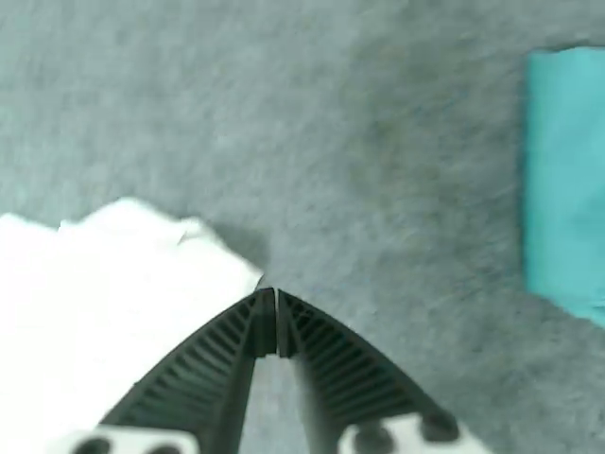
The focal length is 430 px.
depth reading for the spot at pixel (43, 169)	0.277 m.
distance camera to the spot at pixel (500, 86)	0.256 m.
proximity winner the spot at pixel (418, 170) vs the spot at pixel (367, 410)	The spot at pixel (367, 410).
